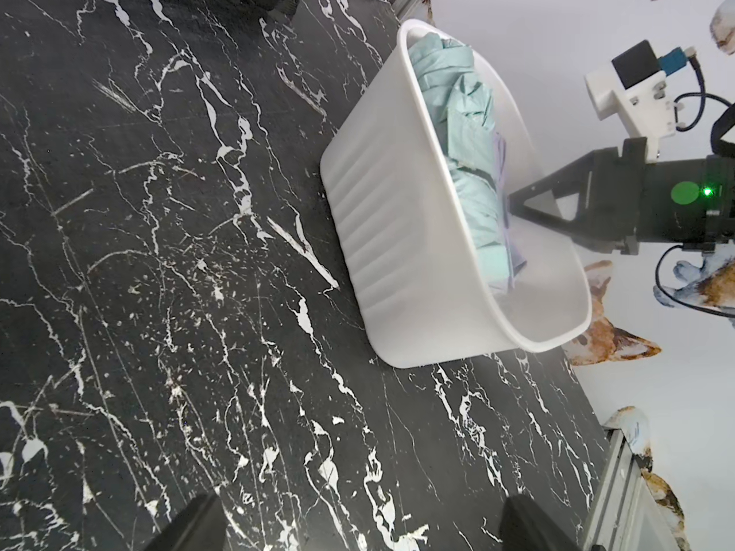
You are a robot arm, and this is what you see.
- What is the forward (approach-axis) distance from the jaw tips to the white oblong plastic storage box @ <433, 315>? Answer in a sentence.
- Depth-wise, along the approach, the white oblong plastic storage box @ <433, 315> lies in front of the fingers by 17.4cm.
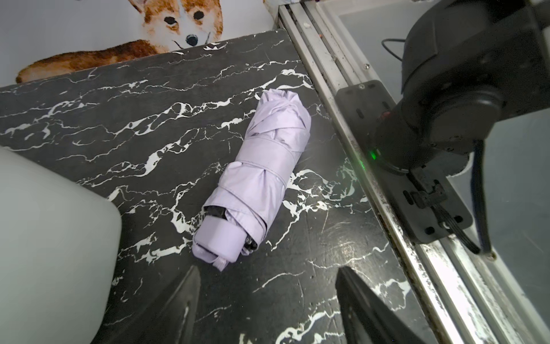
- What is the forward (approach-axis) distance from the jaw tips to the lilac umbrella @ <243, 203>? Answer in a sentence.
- Depth-wise, along the approach, the lilac umbrella @ <243, 203> lies in front of the fingers by 6.3cm.
